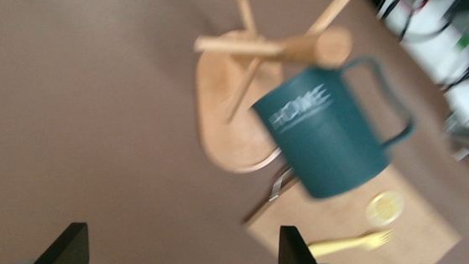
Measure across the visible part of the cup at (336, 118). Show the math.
Actual size ≈ 9.6 cm
Opposite edges: (306, 70), (373, 177)
Apparent size = √((373 − 306)² + (177 − 70)²) = 126 px
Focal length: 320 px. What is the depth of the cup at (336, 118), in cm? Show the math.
Depth = focal length × actual size ÷ apparent size = 320 × 9.6 ÷ 126 = 24.4 cm
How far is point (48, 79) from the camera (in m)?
0.468
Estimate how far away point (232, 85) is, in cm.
49.5
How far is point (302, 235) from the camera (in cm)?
55.1
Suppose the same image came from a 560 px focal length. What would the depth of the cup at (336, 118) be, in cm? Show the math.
Depth = focal length × actual size ÷ apparent size = 560 × 9.6 ÷ 126 = 42.7 cm
